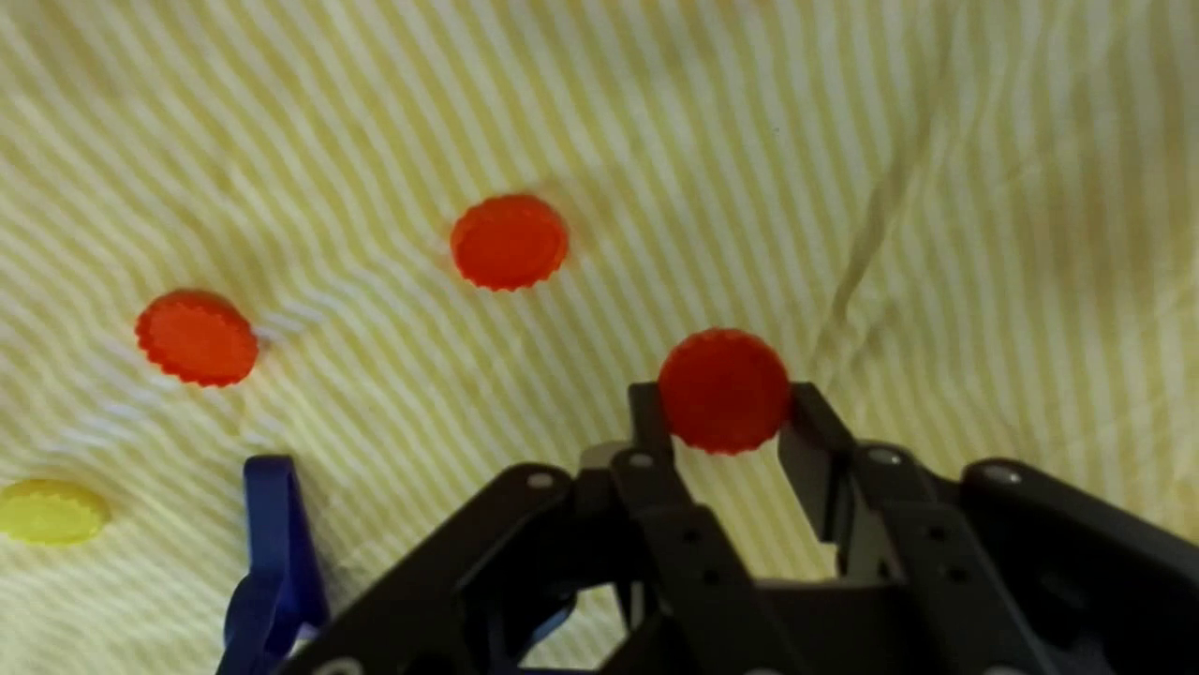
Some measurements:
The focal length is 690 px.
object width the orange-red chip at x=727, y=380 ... 28 mm
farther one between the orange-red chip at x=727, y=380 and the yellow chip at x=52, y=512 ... the yellow chip
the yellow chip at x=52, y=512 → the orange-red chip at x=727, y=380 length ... 234 mm
